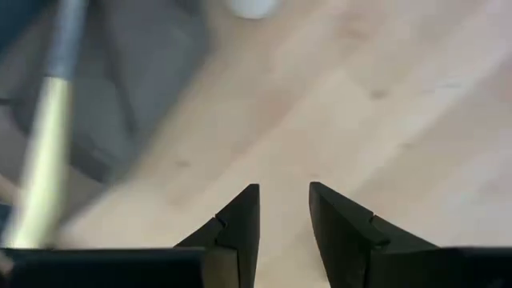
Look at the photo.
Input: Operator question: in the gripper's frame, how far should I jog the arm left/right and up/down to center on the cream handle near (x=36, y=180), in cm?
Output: 21.1 cm left, 5.3 cm down
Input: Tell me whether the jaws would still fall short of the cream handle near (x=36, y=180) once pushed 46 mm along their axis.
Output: yes
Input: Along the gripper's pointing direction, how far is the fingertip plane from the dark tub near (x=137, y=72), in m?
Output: 0.129 m
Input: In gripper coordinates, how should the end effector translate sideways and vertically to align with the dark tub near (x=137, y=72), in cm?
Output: 11.3 cm left, 4.0 cm up
